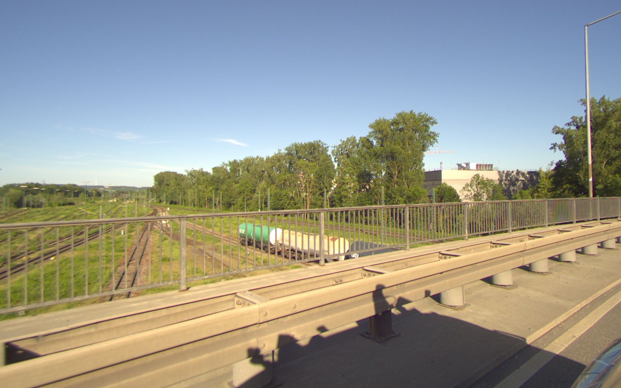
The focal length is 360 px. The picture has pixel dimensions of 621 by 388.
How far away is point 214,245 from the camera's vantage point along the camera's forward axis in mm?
69444

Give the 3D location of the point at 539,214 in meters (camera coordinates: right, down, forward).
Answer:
(7.76, 0.65, 11.99)

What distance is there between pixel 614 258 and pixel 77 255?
68.0m

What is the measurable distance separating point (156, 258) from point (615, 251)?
58821 millimetres

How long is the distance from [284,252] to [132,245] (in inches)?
1386

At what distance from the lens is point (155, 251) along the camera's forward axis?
64.6m

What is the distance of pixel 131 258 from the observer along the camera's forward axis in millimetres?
57651

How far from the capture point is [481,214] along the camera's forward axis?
9.91 metres

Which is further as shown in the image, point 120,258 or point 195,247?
point 195,247

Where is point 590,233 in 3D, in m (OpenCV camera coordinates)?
(5.11, 0.70, 6.47)

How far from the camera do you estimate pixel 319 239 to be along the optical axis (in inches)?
1915

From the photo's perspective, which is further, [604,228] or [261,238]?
[261,238]

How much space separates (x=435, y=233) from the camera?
855 cm

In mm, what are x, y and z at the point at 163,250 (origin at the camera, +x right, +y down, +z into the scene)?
(-25962, 9581, 64089)

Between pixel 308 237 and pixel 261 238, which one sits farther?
pixel 261 238

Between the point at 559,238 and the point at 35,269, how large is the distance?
60.2 meters

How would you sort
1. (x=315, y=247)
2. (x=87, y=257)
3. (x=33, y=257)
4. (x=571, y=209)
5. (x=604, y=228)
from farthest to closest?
1. (x=33, y=257)
2. (x=87, y=257)
3. (x=315, y=247)
4. (x=571, y=209)
5. (x=604, y=228)

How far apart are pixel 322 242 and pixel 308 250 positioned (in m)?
3.48

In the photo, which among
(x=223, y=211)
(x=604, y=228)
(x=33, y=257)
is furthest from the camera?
(x=33, y=257)

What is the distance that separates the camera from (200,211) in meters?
4.99

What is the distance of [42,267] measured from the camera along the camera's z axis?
48960 millimetres

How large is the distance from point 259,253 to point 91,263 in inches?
955

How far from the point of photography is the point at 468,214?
31.0ft
